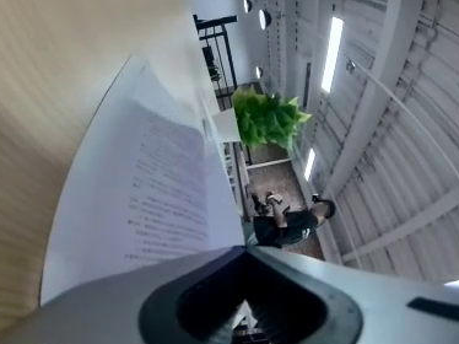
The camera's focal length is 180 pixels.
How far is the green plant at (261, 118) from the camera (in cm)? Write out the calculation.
Actual span: about 18.8 cm
Endpoints: (234, 112), (297, 128)
Span in pixels = sqrt((297 - 234)^2 + (128 - 112)^2) = 65 px
Depth = focal length * actual span / span in pixels = 180 * 18.8 / 65 = 52.1 cm
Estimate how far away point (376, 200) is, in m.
2.855
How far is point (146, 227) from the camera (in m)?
0.135
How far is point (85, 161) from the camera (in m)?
0.102
